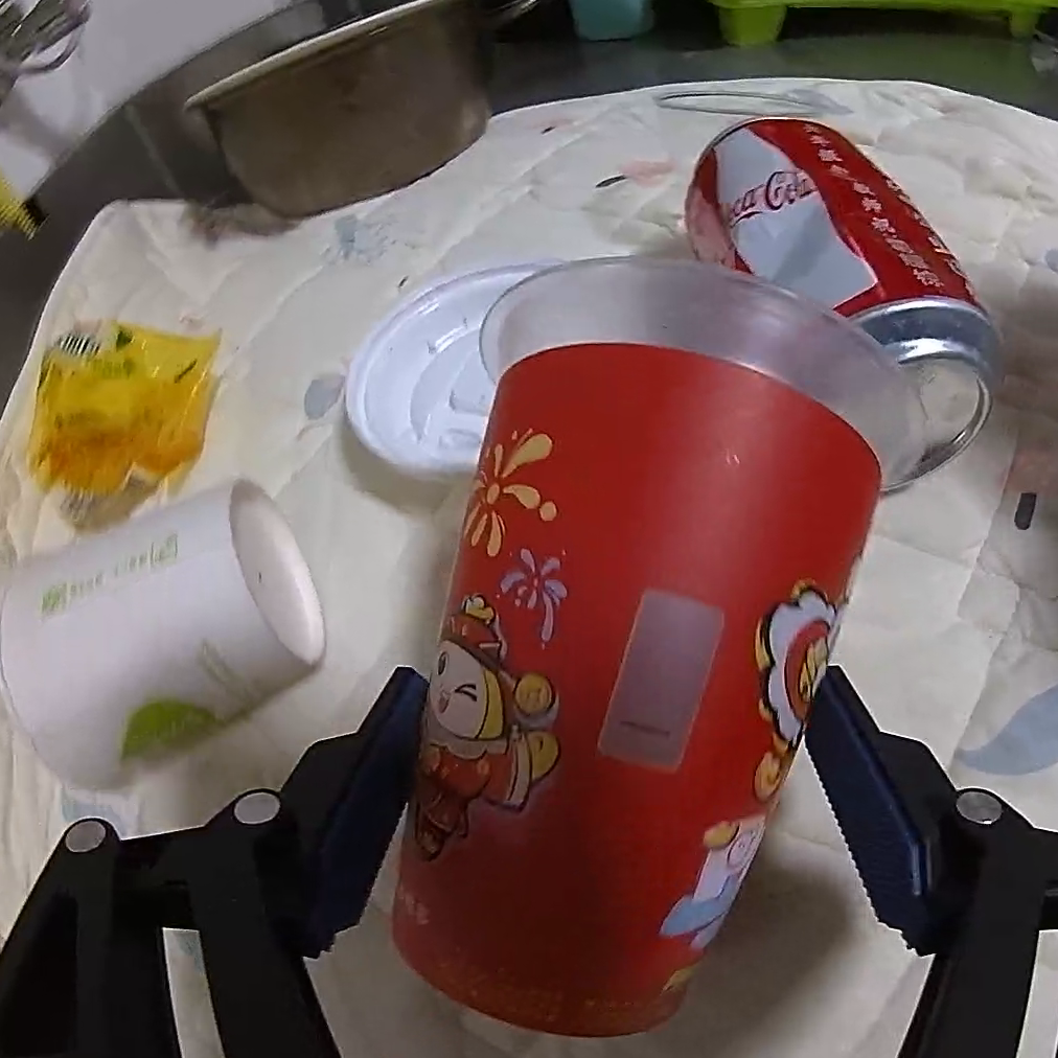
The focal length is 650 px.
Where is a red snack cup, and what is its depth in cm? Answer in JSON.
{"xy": [691, 441], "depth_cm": 8.6}
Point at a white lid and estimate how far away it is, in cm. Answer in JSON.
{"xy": [417, 389], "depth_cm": 21.1}
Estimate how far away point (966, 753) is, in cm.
12.5
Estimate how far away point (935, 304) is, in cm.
11.6
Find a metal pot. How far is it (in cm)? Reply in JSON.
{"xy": [365, 106], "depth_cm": 25.7}
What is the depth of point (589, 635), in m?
0.08
